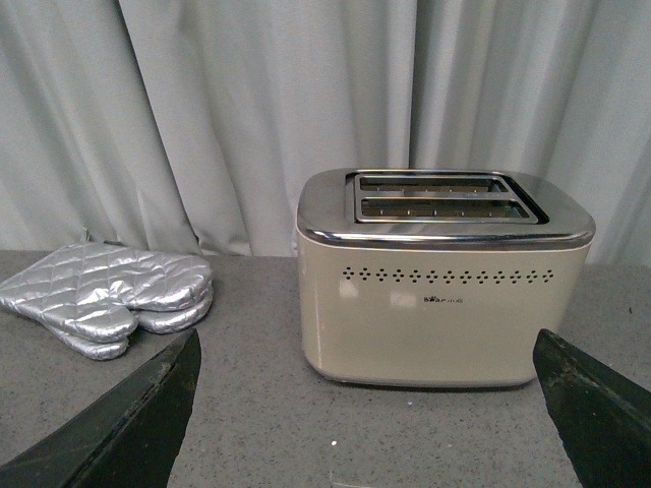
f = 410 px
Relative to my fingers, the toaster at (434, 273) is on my right.
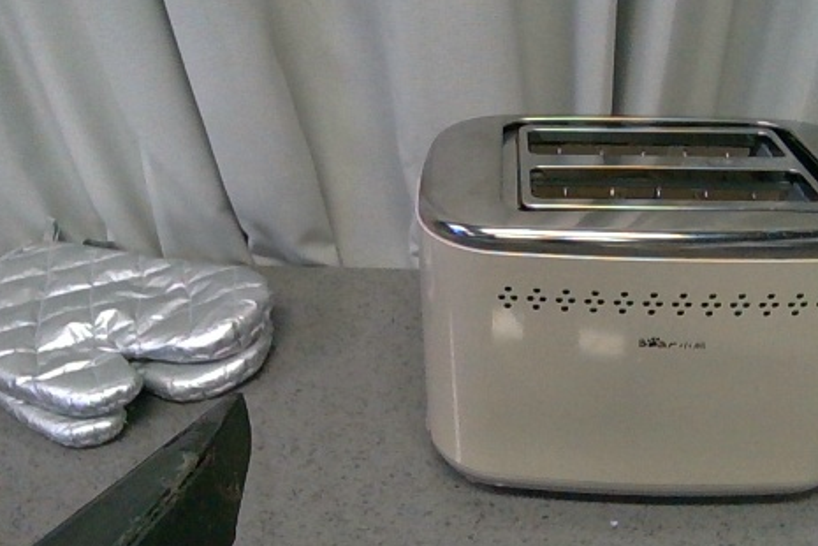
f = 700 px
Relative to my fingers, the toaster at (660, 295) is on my right.
